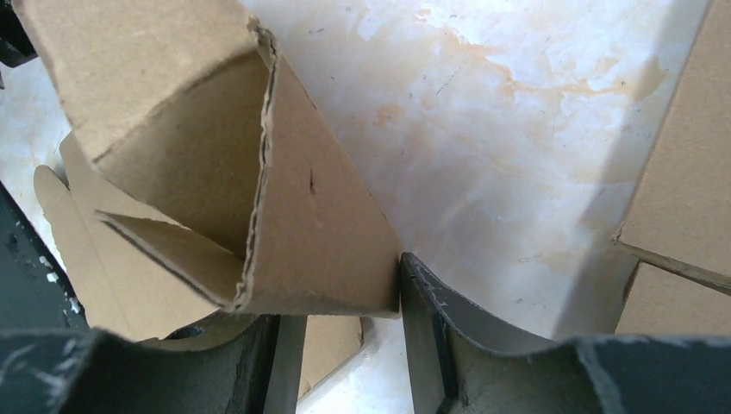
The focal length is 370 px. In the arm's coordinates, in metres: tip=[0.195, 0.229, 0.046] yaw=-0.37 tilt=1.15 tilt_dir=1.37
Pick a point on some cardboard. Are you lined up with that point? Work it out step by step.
Cardboard: pixel (673, 306)
Where the gripper would land if it went straight down: (381, 268)
Offset right in the picture ≈ 0.102 m
Offset up in the picture ≈ -0.017 m
Picture right, in the arm's axes = (cos(yaw), sin(yaw)) = (cos(-0.37), sin(-0.37)) = (0.932, -0.362)
Picture up, in the arm's axes = (-sin(yaw), cos(yaw)) = (0.362, 0.932)
Move = offset right × picture right + offset up × picture up = 0.102 × (0.932, -0.362) + (-0.017) × (0.362, 0.932) = (0.089, -0.053) m
New position = tip + move = (0.195, 0.229) + (0.089, -0.053) = (0.284, 0.176) m
Length of the move = √(0.089² + (-0.053)²) = 0.104 m
Lined up (within 0.02 m)? 0.104 ≥ 0.02, so no
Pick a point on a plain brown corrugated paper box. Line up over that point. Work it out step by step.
Plain brown corrugated paper box: pixel (168, 49)
Where the gripper would land if it went straight down: (381, 268)
Offset right in the picture ≈ 0.003 m
Offset up in the picture ≈ 0.025 m
Picture right, in the arm's axes = (cos(yaw), sin(yaw)) = (cos(-0.37), sin(-0.37)) = (0.932, -0.362)
Picture up, in the arm's axes = (-sin(yaw), cos(yaw)) = (0.362, 0.932)
Move = offset right × picture right + offset up × picture up = 0.003 × (0.932, -0.362) + 0.025 × (0.362, 0.932) = (0.012, 0.022) m
New position = tip + move = (0.195, 0.229) + (0.012, 0.022) = (0.207, 0.251) m
Length of the move = √(0.012² + 0.022²) = 0.025 m
Lined up to begin with (within 0.02 m)? 0.025 ≥ 0.02, so no
